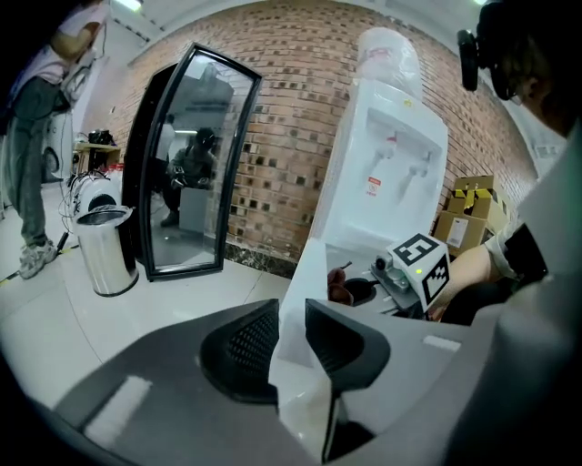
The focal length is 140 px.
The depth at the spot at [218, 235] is 624 mm.
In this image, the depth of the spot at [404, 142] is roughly 263 mm.
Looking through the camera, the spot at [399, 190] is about 297 mm away.
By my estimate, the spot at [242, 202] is 754 mm from the camera.
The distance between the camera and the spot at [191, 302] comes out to 455 mm.
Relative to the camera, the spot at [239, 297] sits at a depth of 577 mm.
